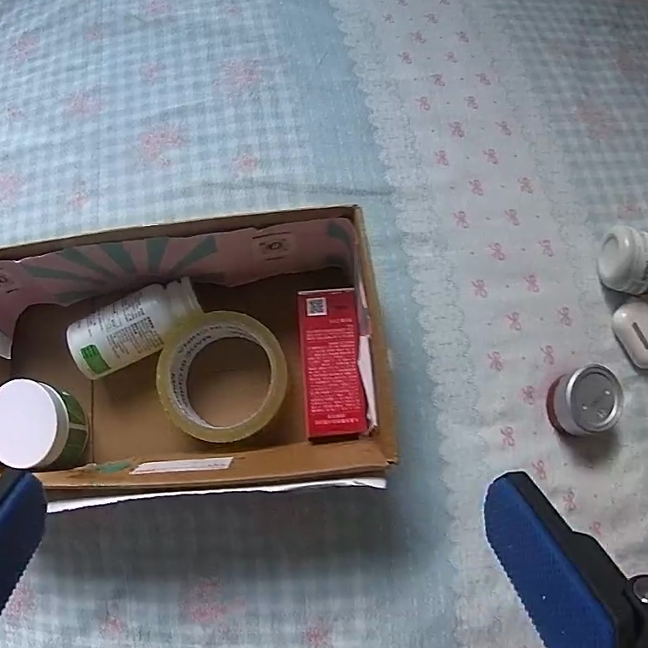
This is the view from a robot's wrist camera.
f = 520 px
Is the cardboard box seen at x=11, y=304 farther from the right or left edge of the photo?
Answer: Right.
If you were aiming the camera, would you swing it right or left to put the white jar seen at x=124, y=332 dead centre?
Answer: Left.
